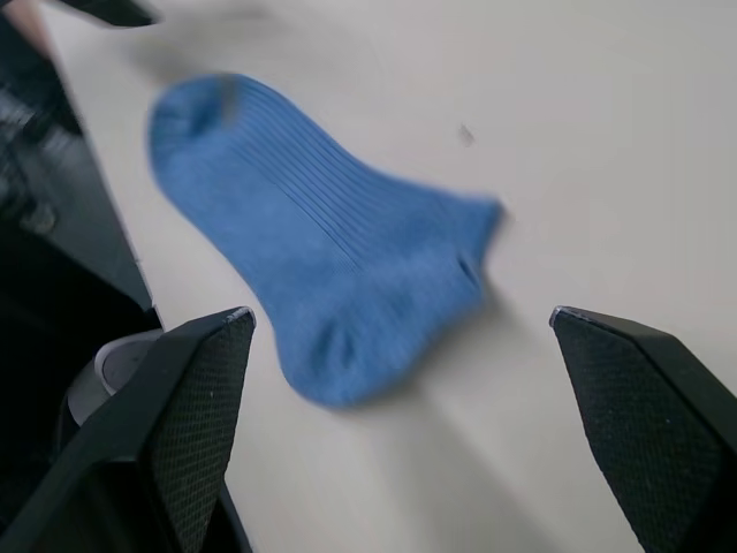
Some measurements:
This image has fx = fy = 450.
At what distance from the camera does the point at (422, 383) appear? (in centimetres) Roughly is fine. 15 cm
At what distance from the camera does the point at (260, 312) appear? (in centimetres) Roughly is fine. 20 cm
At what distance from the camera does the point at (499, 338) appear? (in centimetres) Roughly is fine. 15 cm
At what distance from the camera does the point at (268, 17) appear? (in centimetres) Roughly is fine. 29 cm
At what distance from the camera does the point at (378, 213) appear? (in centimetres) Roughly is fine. 19 cm
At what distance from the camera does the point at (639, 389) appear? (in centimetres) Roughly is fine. 7 cm
